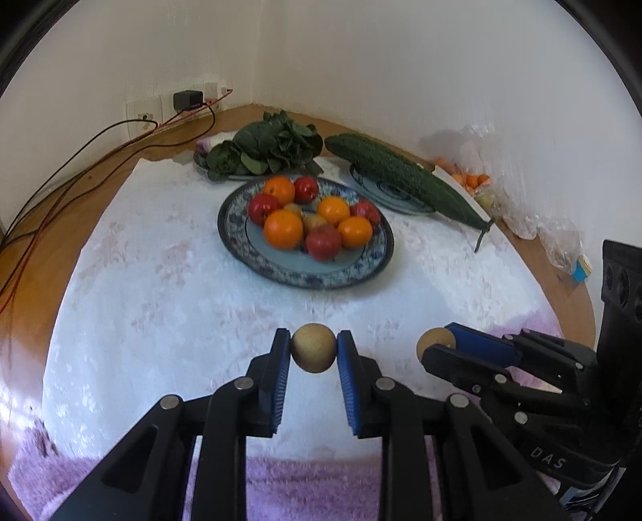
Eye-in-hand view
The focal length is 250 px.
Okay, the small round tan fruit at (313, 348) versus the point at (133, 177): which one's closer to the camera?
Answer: the small round tan fruit at (313, 348)
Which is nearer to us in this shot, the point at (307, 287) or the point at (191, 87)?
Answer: the point at (307, 287)
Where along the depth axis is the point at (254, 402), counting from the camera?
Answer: 7.3 cm
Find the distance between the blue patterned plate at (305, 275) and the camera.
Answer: 20.8 cm
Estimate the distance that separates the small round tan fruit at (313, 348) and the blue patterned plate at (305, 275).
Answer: 10.4 cm
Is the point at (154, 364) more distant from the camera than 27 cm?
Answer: no
